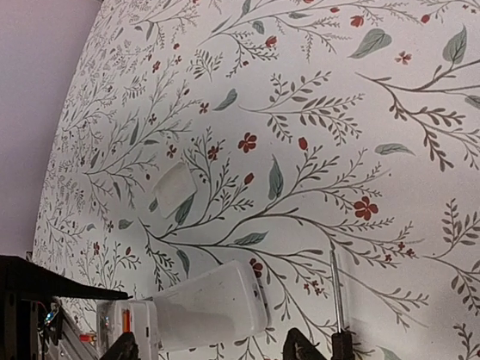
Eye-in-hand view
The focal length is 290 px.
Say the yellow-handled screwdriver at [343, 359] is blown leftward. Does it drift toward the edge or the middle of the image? The middle.
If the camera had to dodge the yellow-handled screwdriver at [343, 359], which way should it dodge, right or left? Left.
